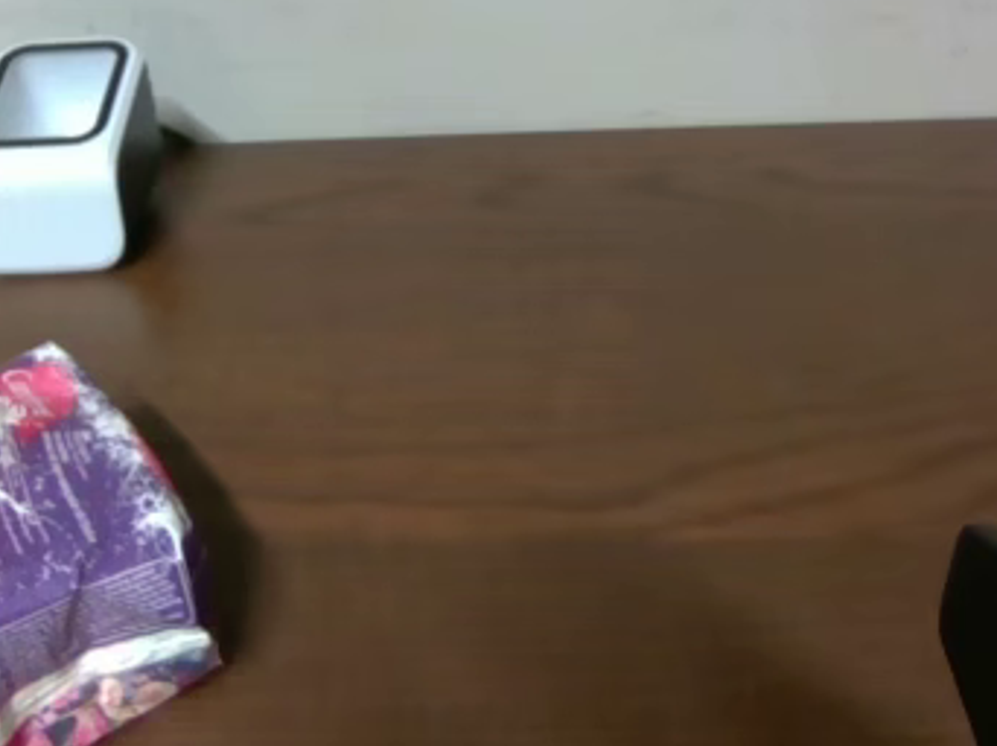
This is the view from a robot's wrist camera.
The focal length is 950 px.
**Question:** to reach the white barcode scanner do the jaws go right?
**Answer:** no

**Question:** What's the along-axis gap between the gripper tips and the white barcode scanner? Report lengths in cm. Digits only.
**Answer:** 35.9

